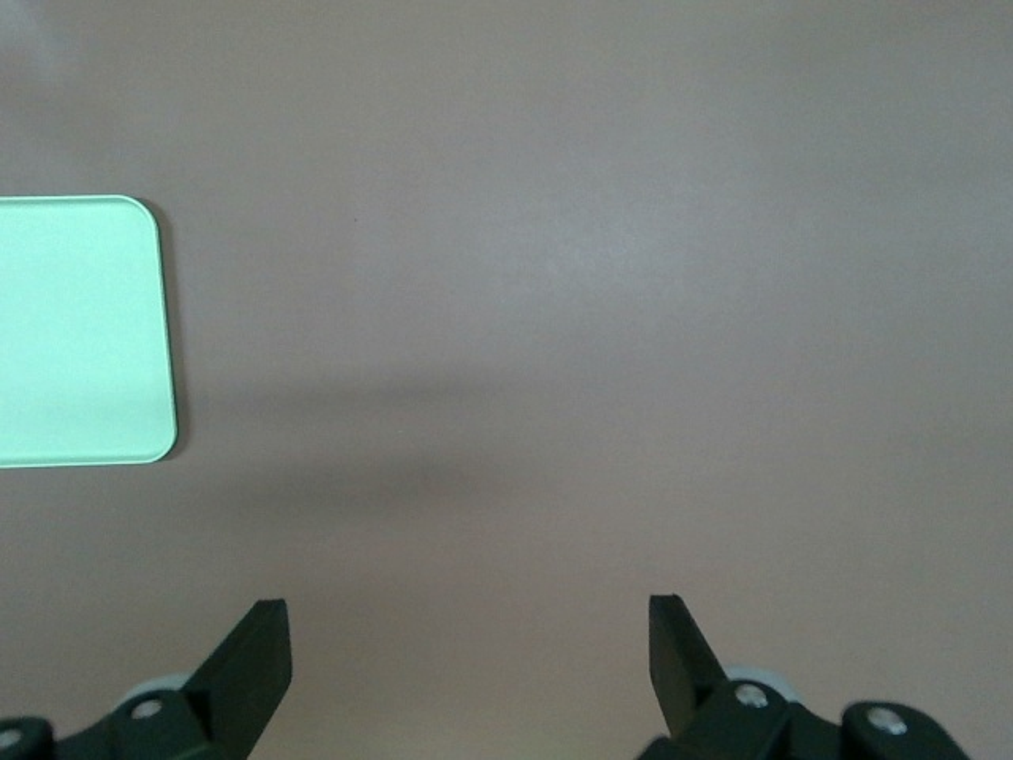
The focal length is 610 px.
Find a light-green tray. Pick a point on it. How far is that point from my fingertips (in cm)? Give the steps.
Where the fingertips would meet: pixel (470, 605), depth ≈ 16.4 cm
Light-green tray: pixel (86, 372), depth ≈ 61.1 cm
Forward = object depth - fingertip depth = 61.1 - 16.4 = 44.7 cm
Right of the fingertips ≈ -41.7 cm
Down from the fingertips ≈ -6.9 cm
Straight-line distance = sqrt(forward^2 + right^2 + down^2) = sqrt(44.7^2 + (-41.7)^2 + (-6.9)^2) = 61.5 cm
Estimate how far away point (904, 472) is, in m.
0.649
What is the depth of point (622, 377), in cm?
62.9
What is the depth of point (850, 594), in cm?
66.5
